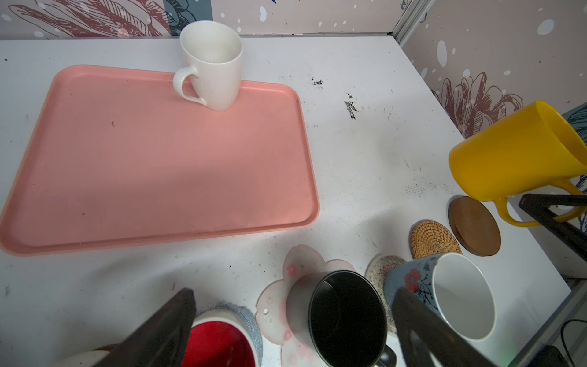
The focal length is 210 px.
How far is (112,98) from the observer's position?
0.324 meters

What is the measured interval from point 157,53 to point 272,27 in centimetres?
27.0

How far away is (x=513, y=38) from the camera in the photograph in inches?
17.47

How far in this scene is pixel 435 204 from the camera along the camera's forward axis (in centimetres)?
41.0

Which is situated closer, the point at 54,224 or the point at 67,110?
the point at 54,224

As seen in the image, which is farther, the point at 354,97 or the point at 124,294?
the point at 354,97

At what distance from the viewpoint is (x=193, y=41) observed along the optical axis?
29.3cm

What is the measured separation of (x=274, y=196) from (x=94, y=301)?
239mm

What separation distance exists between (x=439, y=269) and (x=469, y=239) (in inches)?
7.52

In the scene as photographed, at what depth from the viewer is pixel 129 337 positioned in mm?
66

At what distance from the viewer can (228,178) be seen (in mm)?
321

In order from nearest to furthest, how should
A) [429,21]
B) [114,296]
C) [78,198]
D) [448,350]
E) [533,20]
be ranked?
[448,350] → [114,296] → [78,198] → [533,20] → [429,21]

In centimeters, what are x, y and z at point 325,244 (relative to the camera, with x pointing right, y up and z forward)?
(5.2, -9.5, 32.2)

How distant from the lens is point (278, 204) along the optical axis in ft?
1.067

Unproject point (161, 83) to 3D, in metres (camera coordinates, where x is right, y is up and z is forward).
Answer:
(-0.226, 0.153, 0.355)

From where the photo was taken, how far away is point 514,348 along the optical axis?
333 mm

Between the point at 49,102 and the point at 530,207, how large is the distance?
61.6cm

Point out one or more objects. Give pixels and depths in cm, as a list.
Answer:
- yellow mug [514,152]: 21.3 cm
